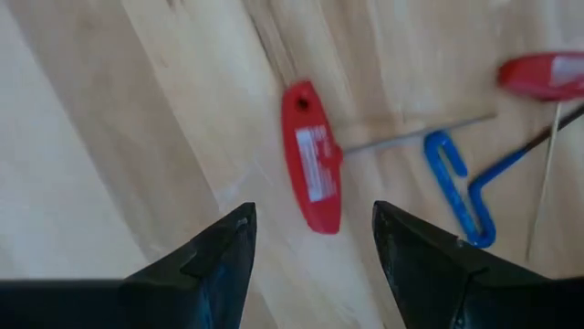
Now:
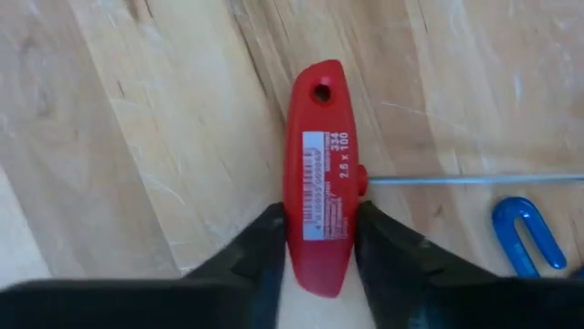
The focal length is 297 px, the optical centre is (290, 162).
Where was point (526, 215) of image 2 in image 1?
[443, 142]
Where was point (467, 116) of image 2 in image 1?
[408, 87]
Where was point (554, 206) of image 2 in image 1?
[460, 140]
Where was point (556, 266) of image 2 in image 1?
[462, 175]
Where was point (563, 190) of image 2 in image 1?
[465, 130]
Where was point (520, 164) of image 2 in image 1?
[440, 115]
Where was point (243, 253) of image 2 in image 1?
on the gripper
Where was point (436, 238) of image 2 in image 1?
[393, 161]
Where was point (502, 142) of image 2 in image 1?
[428, 102]
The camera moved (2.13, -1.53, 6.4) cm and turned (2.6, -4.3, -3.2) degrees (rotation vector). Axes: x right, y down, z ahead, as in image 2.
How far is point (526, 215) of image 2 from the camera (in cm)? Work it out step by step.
Same point in image 1: (443, 142)
Lens distortion: small
With the camera's turn undone = (443, 142) rotated by (-2.6, 4.3, 3.2) degrees = (473, 164)
Shift in x = 473 - 526 = -53 px
Pixels from centre = 473 - 290 = 183 px
Depth = (focal length * move right - pixels from centre * move ahead) / shift = (297 * 2.13 - 183 * 6.4) / (-53) = (632.61 - 1171.2) / (-53) = -538.59 / (-53) = 10.2 cm
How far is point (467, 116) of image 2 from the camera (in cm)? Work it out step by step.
Same point in image 1: (408, 87)
Lens distortion: small
With the camera's turn undone = (408, 87) rotated by (-2.6, 4.3, 3.2) degrees = (437, 106)
Shift in x = 437 - 467 = -30 px
Pixels from centre = 437 - 290 = 147 px
Depth = (focal length * move right - pixels from centre * move ahead) / shift = (297 * 2.13 - 147 * 6.4) / (-30) = (632.61 - 940.8) / (-30) = -308.19 / (-30) = 10.3 cm
